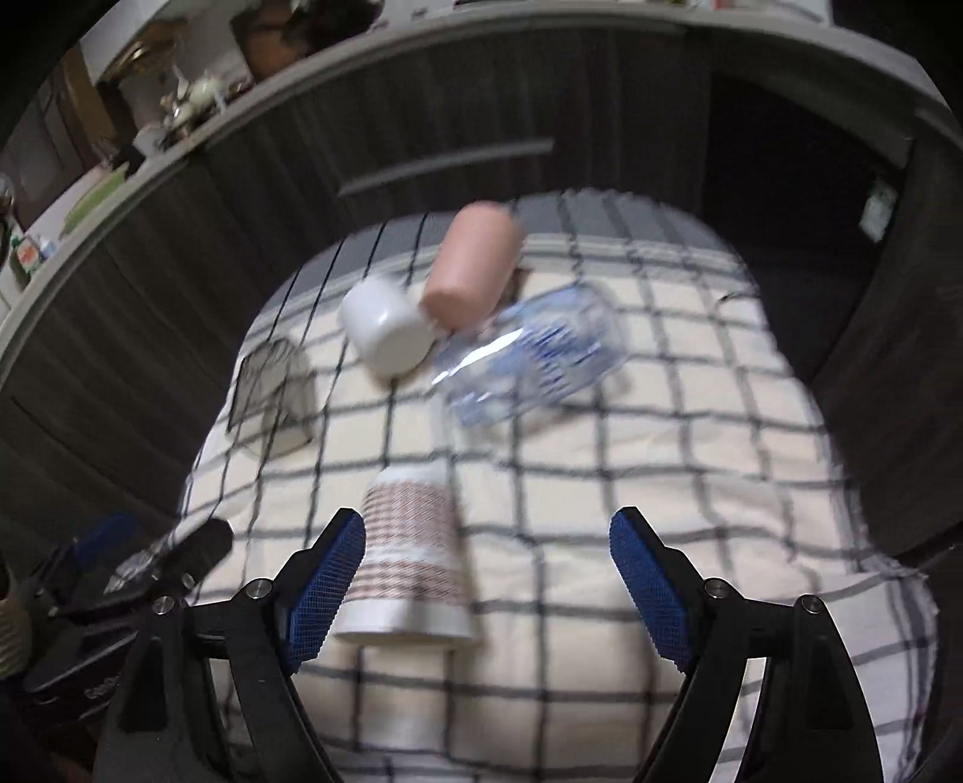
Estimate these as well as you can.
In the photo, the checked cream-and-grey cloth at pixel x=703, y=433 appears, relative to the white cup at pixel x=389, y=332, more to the right.
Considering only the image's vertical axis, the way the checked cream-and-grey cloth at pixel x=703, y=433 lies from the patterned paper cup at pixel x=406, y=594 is up.
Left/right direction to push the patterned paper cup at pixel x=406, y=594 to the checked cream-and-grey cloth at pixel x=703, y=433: right.
